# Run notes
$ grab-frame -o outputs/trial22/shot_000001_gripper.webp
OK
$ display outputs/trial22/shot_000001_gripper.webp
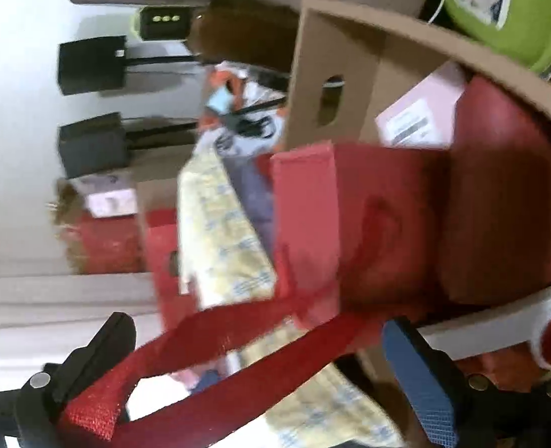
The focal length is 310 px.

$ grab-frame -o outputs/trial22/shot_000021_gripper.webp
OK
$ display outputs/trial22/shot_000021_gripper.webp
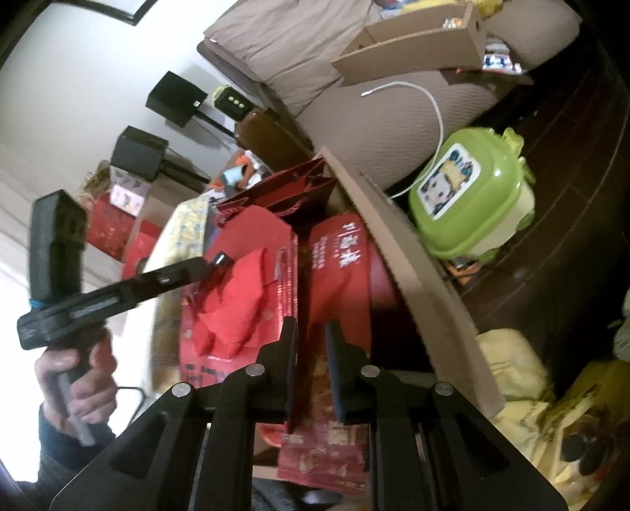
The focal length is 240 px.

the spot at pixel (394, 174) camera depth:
449 mm
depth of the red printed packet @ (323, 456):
109 mm
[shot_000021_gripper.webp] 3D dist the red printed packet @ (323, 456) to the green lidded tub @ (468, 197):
419 mm
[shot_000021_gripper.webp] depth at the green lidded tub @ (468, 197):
340 mm
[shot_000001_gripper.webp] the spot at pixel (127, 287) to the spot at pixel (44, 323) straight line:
343 mm
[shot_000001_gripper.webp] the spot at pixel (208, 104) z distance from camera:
748 mm
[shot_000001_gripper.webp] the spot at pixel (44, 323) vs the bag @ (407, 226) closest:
The bag @ (407, 226)
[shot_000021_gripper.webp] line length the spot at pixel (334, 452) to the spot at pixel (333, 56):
867 mm
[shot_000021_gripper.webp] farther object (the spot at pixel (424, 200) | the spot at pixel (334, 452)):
The spot at pixel (424, 200)
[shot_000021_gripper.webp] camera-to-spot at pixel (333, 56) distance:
547 mm
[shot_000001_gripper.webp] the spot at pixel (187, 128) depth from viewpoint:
1011 mm
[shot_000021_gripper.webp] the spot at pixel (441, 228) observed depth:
400 mm
